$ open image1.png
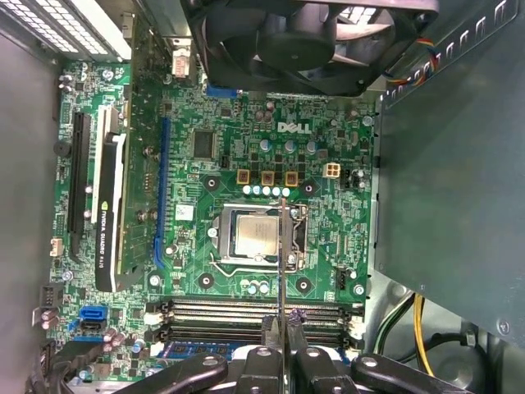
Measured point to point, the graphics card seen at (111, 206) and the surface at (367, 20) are 0.17m apart.
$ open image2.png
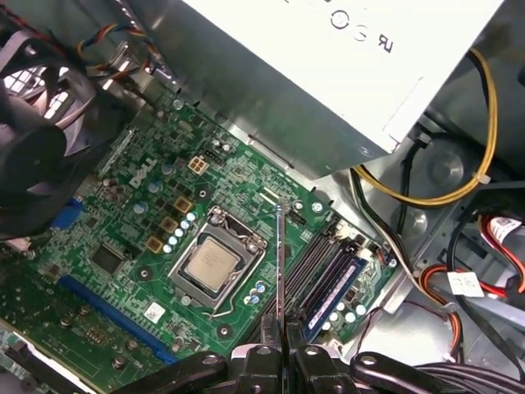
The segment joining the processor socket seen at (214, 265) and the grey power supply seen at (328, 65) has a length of 0.17m.
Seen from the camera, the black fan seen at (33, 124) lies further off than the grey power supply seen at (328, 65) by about 0.03m.
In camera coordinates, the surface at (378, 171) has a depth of 0.26m.
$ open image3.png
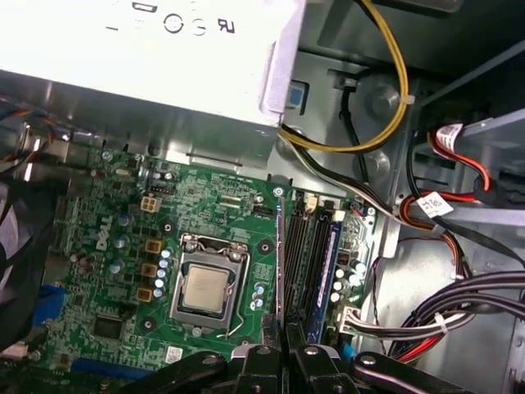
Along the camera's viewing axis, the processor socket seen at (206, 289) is 0.24m out.
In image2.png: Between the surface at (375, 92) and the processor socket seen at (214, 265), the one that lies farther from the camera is the processor socket seen at (214, 265).
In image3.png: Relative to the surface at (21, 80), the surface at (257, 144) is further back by 0.04m.
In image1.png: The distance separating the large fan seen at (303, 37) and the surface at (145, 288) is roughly 0.21m.
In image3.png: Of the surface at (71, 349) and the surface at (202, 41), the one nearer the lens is the surface at (202, 41).
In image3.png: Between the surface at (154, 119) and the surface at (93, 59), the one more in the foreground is the surface at (93, 59).
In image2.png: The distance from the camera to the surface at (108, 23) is 0.17m.
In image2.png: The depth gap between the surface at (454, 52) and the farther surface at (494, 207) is 0.10m.
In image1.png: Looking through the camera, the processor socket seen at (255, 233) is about 0.25m away.
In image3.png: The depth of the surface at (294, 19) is 0.11m.
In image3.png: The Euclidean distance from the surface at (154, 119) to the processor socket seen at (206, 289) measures 0.14m.
